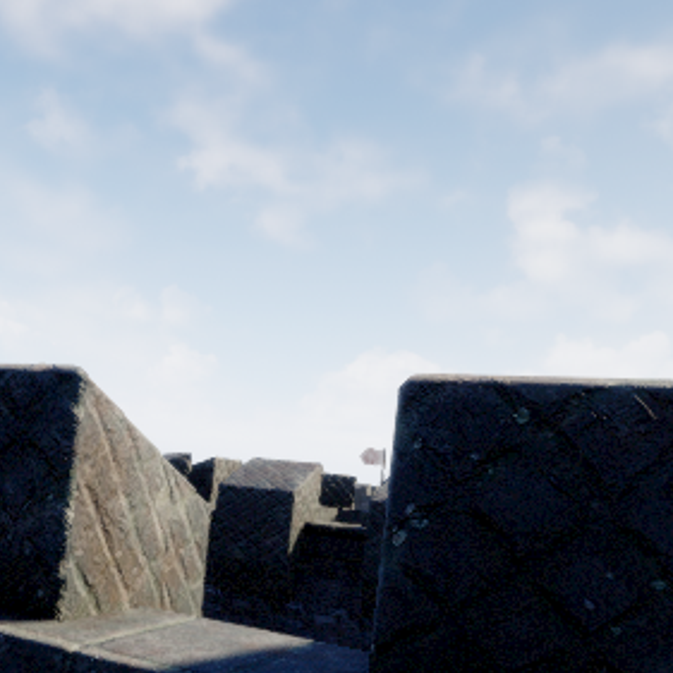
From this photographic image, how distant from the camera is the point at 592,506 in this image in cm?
219

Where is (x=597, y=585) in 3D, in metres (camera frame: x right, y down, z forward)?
(0.68, 0.68, 2.14)

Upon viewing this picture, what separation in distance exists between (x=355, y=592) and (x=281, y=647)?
31.5 feet

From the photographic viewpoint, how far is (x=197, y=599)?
3.68 meters

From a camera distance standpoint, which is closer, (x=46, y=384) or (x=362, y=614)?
(x=46, y=384)

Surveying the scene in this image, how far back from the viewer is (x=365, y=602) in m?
11.4

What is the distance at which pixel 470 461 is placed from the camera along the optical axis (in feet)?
7.57

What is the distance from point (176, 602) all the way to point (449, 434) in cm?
184

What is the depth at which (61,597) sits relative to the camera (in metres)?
2.66

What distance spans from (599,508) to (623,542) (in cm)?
10

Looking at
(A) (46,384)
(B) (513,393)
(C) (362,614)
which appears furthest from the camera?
(C) (362,614)

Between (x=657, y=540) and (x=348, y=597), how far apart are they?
10.4 meters

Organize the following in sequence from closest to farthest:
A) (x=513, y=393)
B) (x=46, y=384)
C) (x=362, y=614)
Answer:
1. (x=513, y=393)
2. (x=46, y=384)
3. (x=362, y=614)

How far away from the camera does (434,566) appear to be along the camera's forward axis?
227cm

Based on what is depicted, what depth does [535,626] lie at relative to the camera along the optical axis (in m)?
2.15

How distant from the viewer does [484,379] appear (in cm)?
238

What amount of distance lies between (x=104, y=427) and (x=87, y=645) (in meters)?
0.90

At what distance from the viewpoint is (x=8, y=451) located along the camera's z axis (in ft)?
9.28

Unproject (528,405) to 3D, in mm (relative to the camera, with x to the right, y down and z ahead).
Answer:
(510, 218, 2297)

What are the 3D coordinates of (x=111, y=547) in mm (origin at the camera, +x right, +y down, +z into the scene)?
(-925, 867, 2962)

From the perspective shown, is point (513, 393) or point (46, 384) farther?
point (46, 384)

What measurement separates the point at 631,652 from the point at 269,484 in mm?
10536
